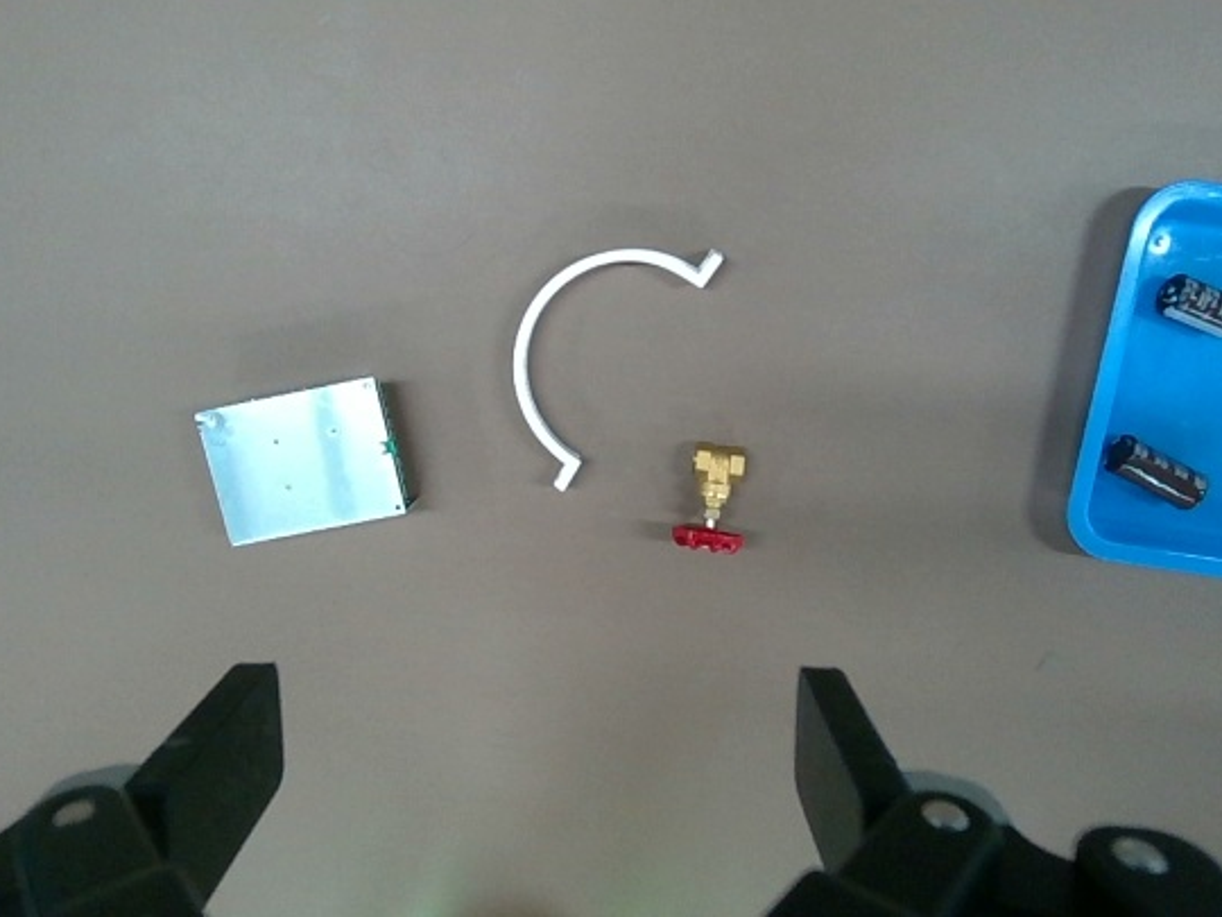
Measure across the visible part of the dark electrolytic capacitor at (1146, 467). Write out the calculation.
Real span ≈ 6.9 cm
Opposite edges: (1109, 447), (1203, 497)
Span in pixels = √((1203 − 1109)² + (497 − 447)²) = 106 px
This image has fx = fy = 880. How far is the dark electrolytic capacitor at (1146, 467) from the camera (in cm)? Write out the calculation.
Distance from the camera = focal length × real span ÷ span in pixels = 880 × 6.9 ÷ 106 = 57.3 cm
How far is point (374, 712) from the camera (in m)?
0.672
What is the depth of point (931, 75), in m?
0.596
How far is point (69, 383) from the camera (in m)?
0.640
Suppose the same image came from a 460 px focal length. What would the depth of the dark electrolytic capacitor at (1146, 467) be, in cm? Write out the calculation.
Distance from the camera = focal length × real span ÷ span in pixels = 460 × 6.9 ÷ 106 = 29.9 cm
